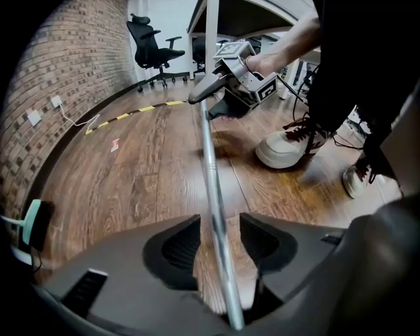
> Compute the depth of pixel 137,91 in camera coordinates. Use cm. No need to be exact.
85 cm
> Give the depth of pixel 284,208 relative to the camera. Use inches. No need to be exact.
6 in
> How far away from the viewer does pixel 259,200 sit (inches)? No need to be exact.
7 in
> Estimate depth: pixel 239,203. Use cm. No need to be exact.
17 cm
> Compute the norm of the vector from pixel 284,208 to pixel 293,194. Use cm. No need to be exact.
4 cm
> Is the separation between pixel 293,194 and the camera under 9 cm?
no
